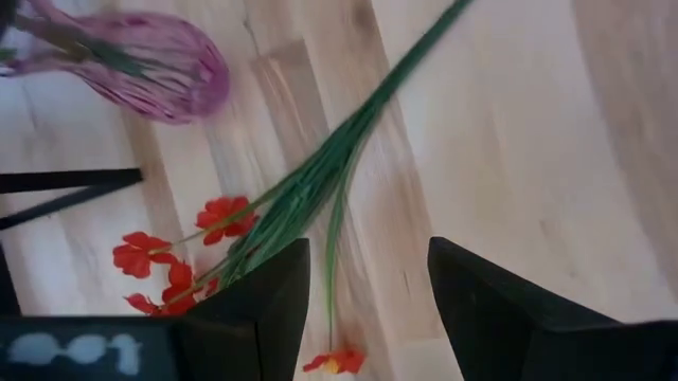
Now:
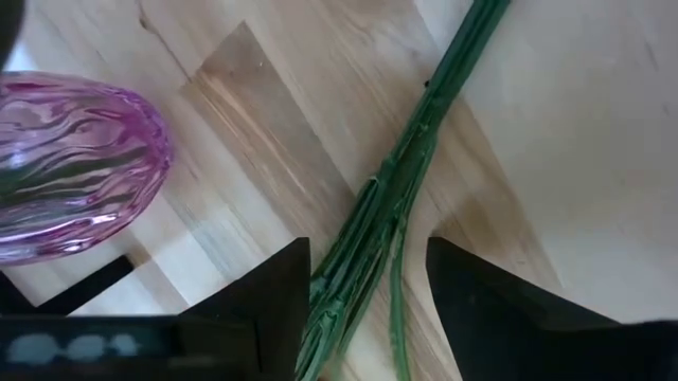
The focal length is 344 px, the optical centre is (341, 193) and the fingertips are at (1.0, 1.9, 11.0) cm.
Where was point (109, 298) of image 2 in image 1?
[98, 210]
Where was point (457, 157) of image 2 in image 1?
[391, 131]
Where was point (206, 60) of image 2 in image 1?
[272, 49]
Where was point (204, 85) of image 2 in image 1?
[267, 62]
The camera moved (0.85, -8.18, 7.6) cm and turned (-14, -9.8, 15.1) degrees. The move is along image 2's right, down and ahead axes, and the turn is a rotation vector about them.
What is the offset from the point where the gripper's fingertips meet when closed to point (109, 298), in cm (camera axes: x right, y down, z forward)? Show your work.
In image 1: (98, 210)
Lens distortion: small
Without the rotation = (98, 210) rotated by (14, 9.8, -15.1) degrees = (178, 178)
Parallax in y = 178 - 298 = -120 px
Pixels from centre = 178 - 193 = -15 px
Depth = (focal length × move down - pixels from centre × move ahead) / parallax = (344 × (-8.18) - (-15) × 7.6) / (-120) = (-2813.92 - (-114)) / (-120) = -2699.92 / (-120) = 22.5 cm
Right of the camera ≈ -15.3 cm
Down from the camera ≈ 7.0 cm
From the fingertips = (right, down, depth) - fingertips = (-15.3, 7.0, 22.5) - (1.0, 1.9, 11.0) = (-16.3, 5.1, 11.5) cm
If I closed now, would that point be between the fingertips? no
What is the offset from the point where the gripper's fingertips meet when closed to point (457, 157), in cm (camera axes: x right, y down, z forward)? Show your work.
In image 1: (391, 131)
Lens distortion: small
Without the rotation = (391, 131) rotated by (14, 9.8, -15.1) degrees = (427, 14)
Parallax in y = 14 - 157 = -143 px
Pixels from centre = 14 - 193 = -179 px
Depth = (focal length × move down - pixels from centre × move ahead) / parallax = (344 × (-8.18) - (-179) × 7.6) / (-143) = (-2813.92 - (-1360.4)) / (-143) = -1453.52 / (-143) = 10.2 cm
Right of the camera = (x - centre x) × depth / focal length = (457 - 341) × 10.2 / 344 = 3.4 cm
Down from the camera = (y - centre y) × depth / focal length = (157 - 193) × 10.2 / 344 = -1.1 cm
From the fingertips = (right, down, depth) - fingertips = (3.4, -1.1, 10.2) - (1.0, 1.9, 11.0) = (2.4, -3.0, -0.8) cm
If I closed now, would that point be between the fingertips? no
